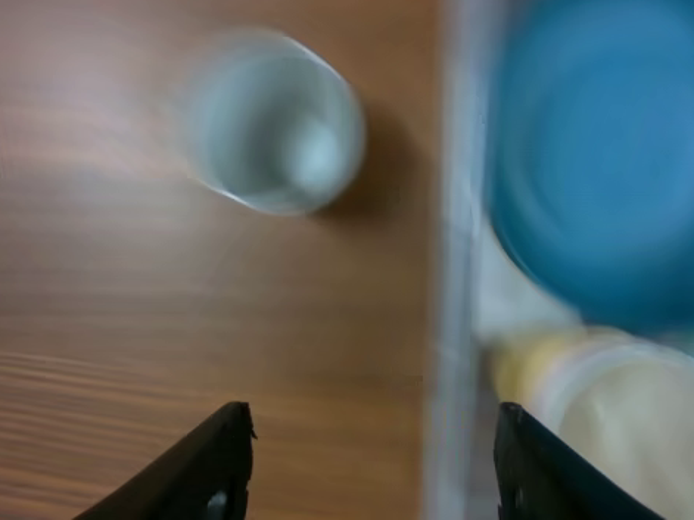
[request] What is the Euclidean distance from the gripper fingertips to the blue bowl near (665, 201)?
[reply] About 27.0 cm.
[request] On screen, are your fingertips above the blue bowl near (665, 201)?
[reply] No.
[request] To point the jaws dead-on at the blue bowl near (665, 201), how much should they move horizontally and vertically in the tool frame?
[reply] Right: 17.5 cm / down: 2.5 cm.
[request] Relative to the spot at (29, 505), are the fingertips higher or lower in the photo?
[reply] Higher.
